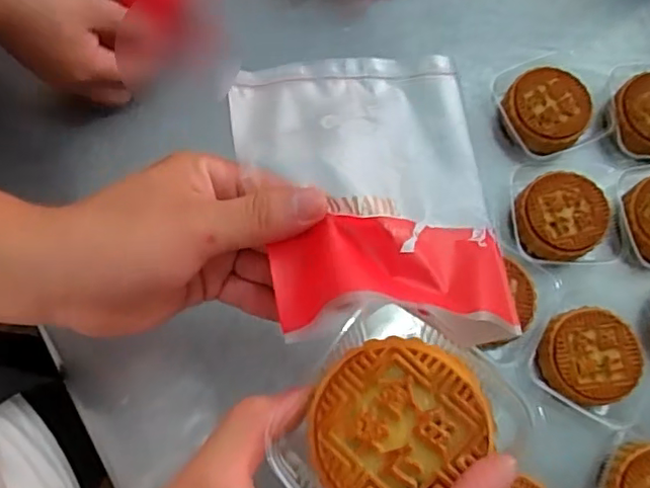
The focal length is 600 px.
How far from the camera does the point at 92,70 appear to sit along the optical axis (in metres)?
0.424

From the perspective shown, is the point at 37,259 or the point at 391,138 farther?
the point at 391,138

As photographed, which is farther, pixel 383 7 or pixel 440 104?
pixel 383 7

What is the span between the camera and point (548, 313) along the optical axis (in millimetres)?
436

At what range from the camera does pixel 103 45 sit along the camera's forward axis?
0.432 metres

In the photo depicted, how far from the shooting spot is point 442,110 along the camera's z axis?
11.22 inches

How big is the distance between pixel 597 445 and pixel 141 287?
350 millimetres

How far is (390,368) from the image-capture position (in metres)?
0.226

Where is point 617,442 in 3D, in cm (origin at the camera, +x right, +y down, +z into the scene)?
(20.7, 14.1, 42.4)

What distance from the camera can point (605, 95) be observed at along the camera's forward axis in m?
0.497

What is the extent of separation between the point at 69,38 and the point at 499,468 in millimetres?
375

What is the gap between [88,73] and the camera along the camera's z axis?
16.66 inches

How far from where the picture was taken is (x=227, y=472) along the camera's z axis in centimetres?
20.4

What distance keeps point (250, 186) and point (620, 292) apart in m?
0.340

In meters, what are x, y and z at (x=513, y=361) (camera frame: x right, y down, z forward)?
(0.136, 0.085, 0.429)

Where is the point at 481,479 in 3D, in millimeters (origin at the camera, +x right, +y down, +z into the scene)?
(48, 73, 185)

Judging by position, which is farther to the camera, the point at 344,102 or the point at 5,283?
the point at 344,102

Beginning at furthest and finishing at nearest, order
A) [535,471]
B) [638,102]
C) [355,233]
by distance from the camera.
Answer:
[638,102] > [535,471] > [355,233]

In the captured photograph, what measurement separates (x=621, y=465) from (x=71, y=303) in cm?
36.9

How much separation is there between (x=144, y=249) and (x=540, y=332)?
310mm

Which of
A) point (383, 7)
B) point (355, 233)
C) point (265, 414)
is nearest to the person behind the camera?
point (265, 414)

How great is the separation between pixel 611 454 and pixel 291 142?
333 mm

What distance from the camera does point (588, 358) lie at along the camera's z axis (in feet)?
1.371
